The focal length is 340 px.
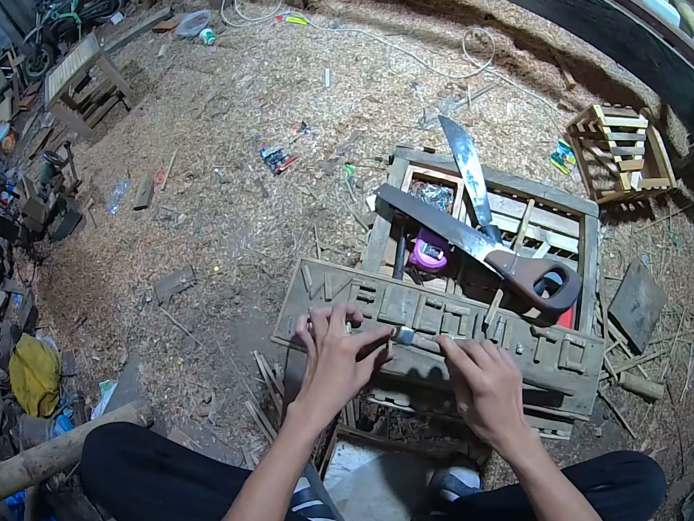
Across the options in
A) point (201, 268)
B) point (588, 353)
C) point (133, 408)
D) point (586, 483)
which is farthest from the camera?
point (201, 268)

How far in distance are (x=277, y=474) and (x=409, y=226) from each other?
39.4cm

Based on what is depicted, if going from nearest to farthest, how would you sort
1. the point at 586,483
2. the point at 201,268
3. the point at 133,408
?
the point at 586,483 < the point at 133,408 < the point at 201,268

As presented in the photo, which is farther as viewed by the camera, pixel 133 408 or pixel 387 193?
pixel 133 408

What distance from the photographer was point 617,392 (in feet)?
2.36

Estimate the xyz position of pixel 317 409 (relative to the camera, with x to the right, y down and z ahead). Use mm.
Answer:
(-36, 167, 353)

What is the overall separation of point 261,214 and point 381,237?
1.894ft

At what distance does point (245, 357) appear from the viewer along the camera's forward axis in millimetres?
875

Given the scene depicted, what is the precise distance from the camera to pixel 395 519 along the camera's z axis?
1.718 ft

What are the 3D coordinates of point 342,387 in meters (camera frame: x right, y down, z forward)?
(-0.007, 0.148, 0.371)

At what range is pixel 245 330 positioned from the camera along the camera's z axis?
89.4 centimetres

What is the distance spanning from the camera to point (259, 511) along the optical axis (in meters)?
0.28

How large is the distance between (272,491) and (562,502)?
32.9 centimetres

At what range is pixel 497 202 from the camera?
0.53m

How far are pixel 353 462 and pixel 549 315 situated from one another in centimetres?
45.1

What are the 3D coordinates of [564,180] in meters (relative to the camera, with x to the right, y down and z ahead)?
(0.709, -0.286, 0.923)

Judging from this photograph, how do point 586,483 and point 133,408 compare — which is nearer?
point 586,483

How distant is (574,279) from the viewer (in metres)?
0.42

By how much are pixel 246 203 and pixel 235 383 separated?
532 millimetres

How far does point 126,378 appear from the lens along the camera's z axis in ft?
2.79

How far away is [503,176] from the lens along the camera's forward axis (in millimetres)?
521

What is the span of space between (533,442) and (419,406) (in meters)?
0.17

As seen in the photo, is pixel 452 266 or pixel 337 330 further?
pixel 452 266
